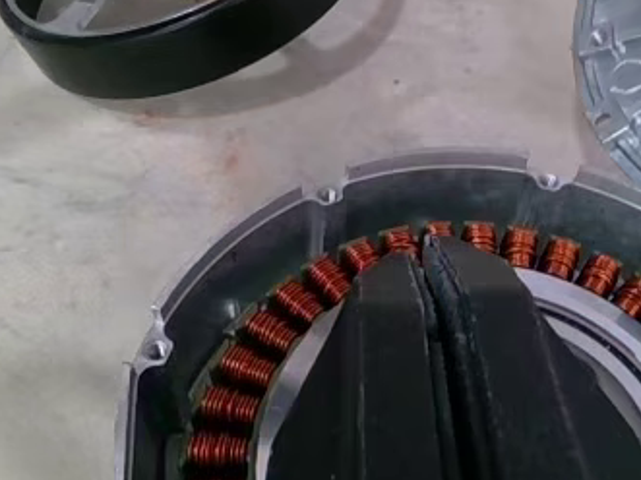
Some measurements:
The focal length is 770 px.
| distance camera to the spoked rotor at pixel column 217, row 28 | 14.3cm |
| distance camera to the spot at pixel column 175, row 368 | 10.3cm |
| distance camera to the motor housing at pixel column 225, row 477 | 9.6cm |
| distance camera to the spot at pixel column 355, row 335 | 7.6cm |
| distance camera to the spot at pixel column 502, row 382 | 6.5cm |
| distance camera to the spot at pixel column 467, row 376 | 6.8cm |
